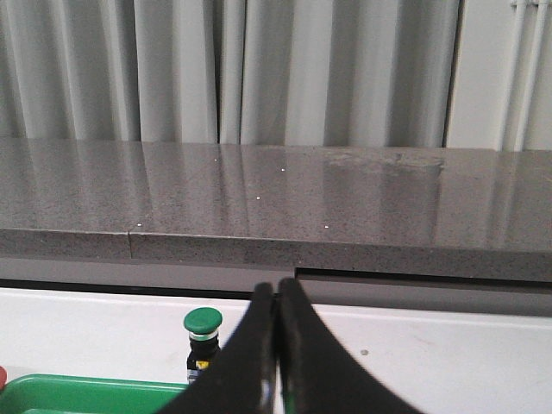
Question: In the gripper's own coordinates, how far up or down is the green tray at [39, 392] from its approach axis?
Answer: Go 25.0 cm down.

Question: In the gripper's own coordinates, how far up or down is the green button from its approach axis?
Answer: Go 19.0 cm down.

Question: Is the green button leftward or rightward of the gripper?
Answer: Left, I think.

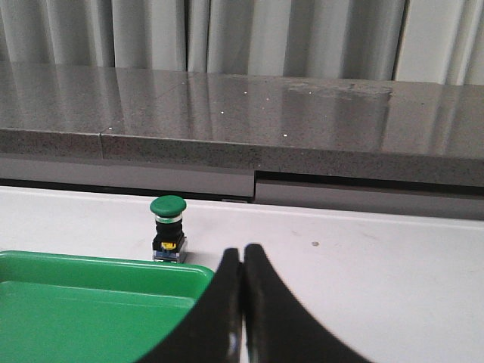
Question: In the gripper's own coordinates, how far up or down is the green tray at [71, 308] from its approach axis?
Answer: Go 17.6 cm down.

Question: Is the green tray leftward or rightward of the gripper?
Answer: Left, I think.

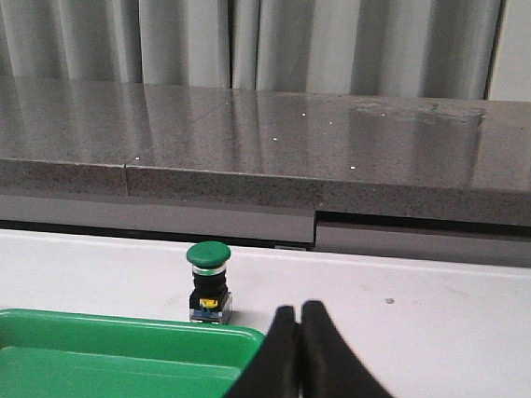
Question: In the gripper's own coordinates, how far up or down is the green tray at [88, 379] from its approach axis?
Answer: Go 17.7 cm down.

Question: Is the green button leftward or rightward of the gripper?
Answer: Left, I think.

